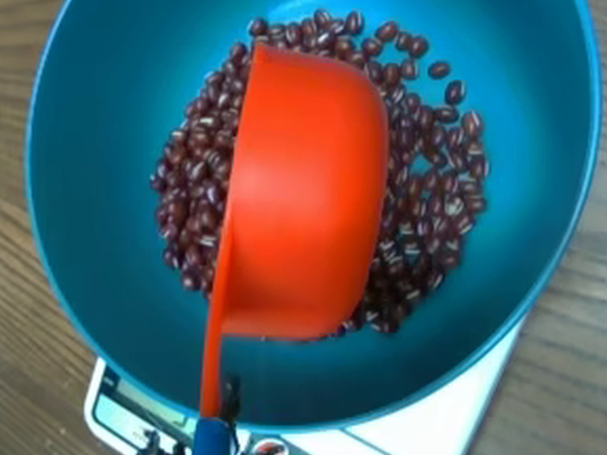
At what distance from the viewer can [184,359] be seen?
21.3cm

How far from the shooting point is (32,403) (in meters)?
0.329

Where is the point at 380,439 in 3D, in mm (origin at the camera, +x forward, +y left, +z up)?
(248, -27, -76)

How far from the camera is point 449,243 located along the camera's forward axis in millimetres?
225

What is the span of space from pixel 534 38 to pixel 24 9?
276mm

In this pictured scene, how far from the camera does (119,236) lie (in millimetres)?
239

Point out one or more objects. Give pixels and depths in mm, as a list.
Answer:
- scoop [302, 186]: 150 mm
- beans [435, 201]: 226 mm
- bowl [89, 114]: 234 mm

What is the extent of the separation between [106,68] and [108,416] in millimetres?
153

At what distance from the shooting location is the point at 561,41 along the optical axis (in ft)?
0.578

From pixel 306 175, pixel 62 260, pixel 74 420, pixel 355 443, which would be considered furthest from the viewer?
pixel 74 420

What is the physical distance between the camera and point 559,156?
188mm

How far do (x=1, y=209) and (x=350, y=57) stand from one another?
213 millimetres

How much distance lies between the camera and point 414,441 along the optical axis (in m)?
0.244

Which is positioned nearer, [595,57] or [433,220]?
[595,57]

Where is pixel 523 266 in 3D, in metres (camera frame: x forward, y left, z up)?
(0.185, -0.057, -0.010)

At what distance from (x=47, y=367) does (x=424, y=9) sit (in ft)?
0.783

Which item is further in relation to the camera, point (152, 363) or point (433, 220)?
point (433, 220)

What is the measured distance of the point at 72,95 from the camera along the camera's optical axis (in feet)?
0.742
